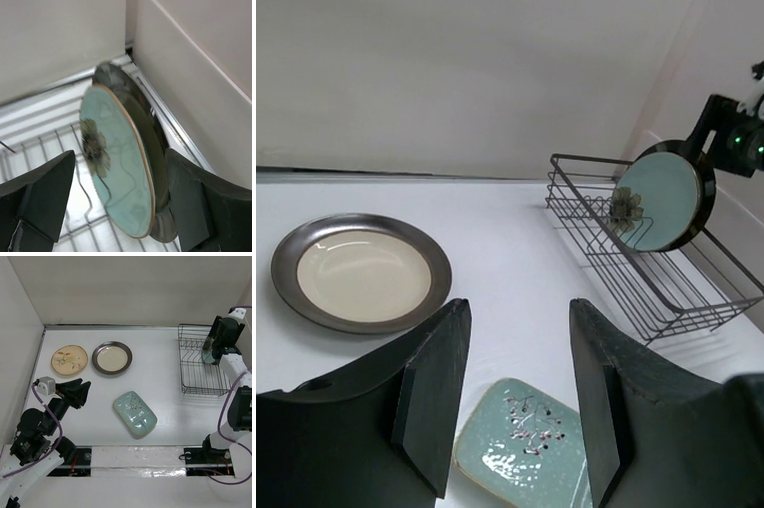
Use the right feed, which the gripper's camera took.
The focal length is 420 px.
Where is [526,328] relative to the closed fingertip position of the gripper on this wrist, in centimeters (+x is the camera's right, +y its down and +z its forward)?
(2.1, 8.9, 44.6)

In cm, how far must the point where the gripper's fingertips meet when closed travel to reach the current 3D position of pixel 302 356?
40.0

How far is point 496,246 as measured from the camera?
0.717 meters

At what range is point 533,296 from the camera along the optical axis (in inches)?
25.60

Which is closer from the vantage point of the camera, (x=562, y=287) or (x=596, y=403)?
(x=596, y=403)

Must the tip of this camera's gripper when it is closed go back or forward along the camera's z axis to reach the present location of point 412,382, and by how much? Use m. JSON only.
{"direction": "back", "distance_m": 0.068}

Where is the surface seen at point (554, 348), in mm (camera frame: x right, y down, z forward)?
(63, 134, 583)

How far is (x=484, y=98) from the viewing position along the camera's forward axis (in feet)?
2.575

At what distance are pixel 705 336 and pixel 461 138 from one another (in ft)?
1.934

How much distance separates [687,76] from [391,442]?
3.401 ft

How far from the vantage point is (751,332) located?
76.4 centimetres

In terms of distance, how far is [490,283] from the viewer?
0.641m

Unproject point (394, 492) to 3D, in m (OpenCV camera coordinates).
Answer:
(-0.021, 0.044, 0.077)

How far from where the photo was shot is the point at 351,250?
0.604 meters

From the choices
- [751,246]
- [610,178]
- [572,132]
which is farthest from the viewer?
[610,178]

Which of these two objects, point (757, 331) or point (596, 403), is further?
point (757, 331)

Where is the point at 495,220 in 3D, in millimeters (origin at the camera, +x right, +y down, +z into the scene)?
(-26, -61, 771)

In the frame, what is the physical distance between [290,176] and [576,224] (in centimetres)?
52.6

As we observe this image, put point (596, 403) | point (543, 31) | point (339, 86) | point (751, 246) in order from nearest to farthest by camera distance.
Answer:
point (596, 403), point (339, 86), point (543, 31), point (751, 246)

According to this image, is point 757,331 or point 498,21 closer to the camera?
point 498,21

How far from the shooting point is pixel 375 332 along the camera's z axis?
0.487 meters

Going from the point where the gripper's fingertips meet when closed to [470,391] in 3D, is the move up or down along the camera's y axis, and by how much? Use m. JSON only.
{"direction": "down", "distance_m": 0.145}

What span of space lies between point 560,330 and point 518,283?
10.2 cm

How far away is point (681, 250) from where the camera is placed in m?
0.965

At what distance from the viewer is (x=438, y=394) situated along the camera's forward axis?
0.103 metres

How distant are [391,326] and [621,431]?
47.4 centimetres

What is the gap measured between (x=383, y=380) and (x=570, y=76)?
2.845 feet
